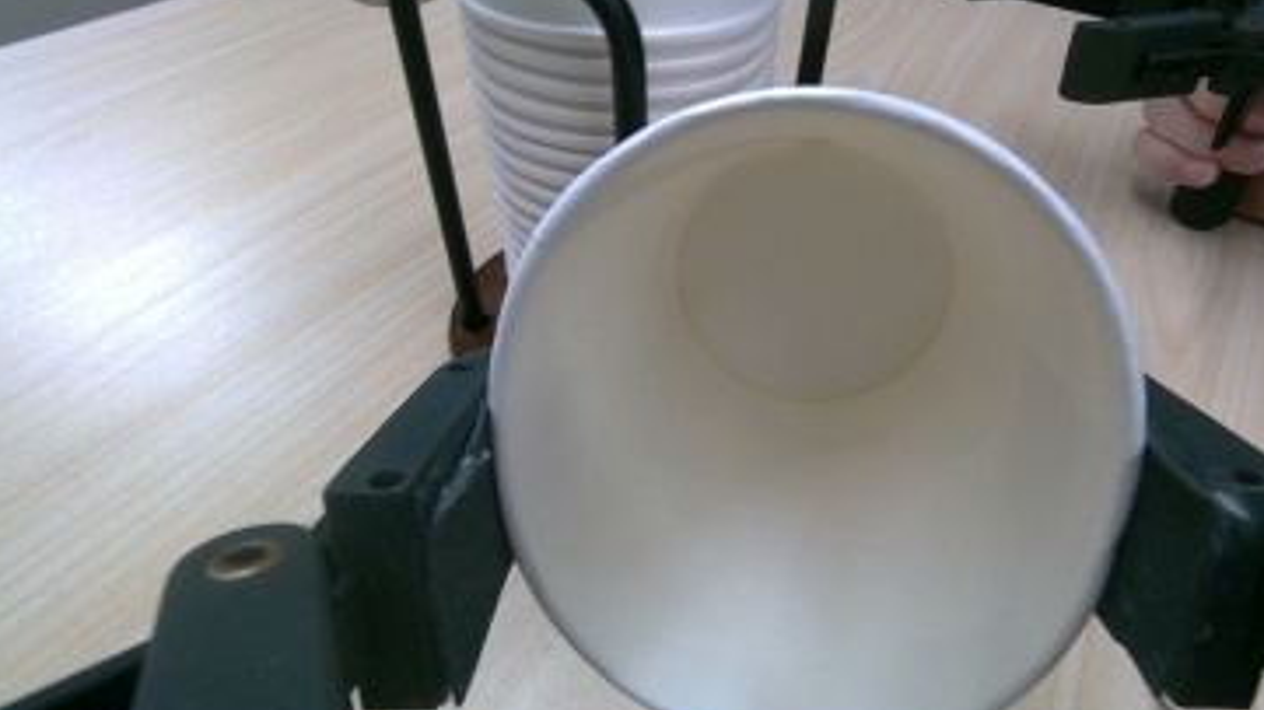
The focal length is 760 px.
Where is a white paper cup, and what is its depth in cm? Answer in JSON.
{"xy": [814, 389], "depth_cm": 14.0}
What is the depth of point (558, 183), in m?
0.170
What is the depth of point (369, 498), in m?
0.065
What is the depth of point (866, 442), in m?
0.116
